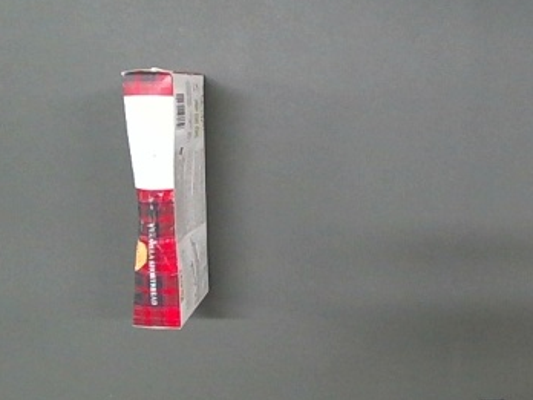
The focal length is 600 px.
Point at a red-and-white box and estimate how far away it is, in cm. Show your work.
Pixel: (164, 195)
Endpoints: (162, 69), (169, 328)
Size in the image = √((169 - 162)² + (328 - 69)²) = 259 px
Actual size ≈ 20.8 cm
Depth = focal length × actual size / size in the image = 600 × 20.8 / 259 = 48.2 cm
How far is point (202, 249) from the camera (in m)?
0.538
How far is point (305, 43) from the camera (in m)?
0.519
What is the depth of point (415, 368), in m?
0.590
